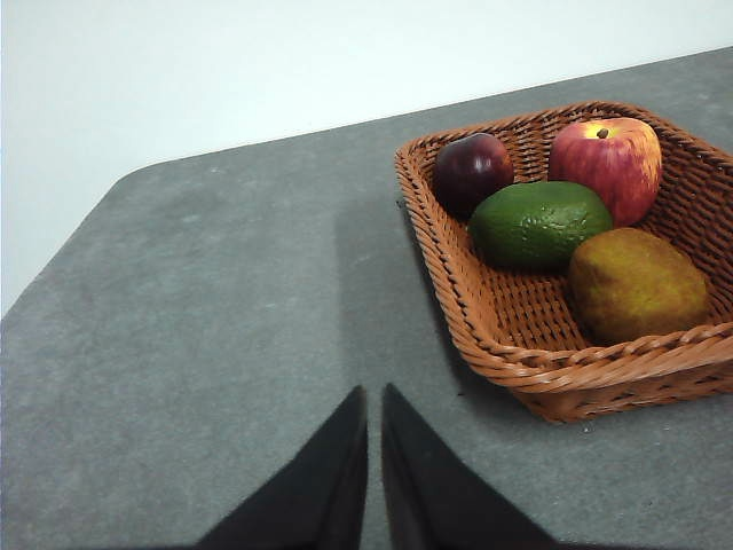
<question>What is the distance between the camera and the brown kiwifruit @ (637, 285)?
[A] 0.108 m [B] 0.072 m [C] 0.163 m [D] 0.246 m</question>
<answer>D</answer>
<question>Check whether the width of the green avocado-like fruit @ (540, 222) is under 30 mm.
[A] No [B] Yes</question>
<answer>A</answer>
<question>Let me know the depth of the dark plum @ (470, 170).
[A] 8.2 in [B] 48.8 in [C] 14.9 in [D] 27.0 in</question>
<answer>C</answer>
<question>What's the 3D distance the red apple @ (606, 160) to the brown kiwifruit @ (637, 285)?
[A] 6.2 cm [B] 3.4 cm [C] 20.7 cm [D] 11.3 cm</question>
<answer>D</answer>
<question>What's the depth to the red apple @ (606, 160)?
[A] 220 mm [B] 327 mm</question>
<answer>B</answer>
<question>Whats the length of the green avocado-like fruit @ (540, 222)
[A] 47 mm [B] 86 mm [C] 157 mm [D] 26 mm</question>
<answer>B</answer>
